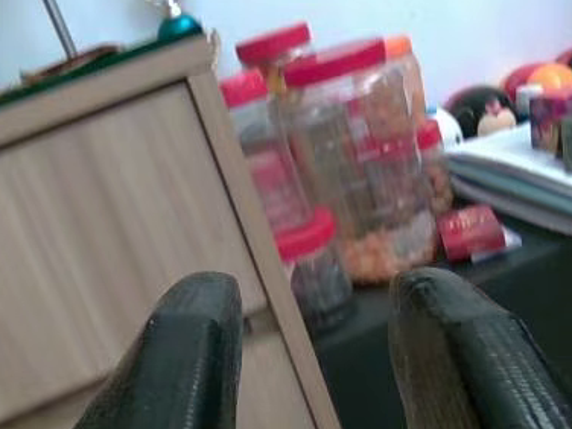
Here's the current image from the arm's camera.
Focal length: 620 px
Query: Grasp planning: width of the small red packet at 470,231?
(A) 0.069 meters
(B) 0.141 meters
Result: (A) 0.069 meters
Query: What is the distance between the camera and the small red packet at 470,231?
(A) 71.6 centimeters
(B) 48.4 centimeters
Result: (A) 71.6 centimeters
